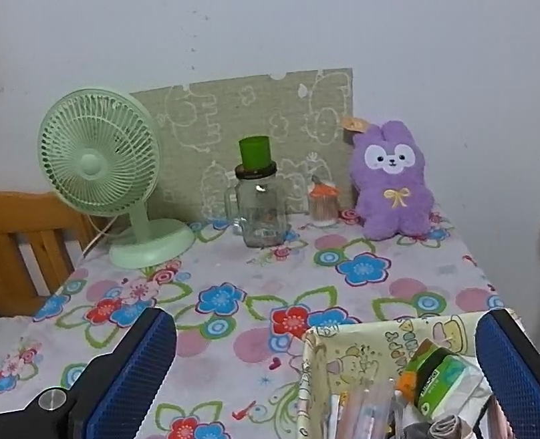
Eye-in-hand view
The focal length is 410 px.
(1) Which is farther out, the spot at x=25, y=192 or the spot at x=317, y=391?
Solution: the spot at x=25, y=192
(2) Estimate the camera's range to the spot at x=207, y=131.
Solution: roughly 31.4 in
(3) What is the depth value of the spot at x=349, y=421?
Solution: roughly 12.2 in
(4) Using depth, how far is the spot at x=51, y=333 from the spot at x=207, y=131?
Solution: roughly 18.7 in
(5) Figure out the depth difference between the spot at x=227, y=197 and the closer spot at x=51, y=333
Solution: roughly 11.7 in
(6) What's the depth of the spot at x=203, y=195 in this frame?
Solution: roughly 33.6 in
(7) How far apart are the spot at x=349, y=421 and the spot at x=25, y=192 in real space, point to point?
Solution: roughly 35.6 in
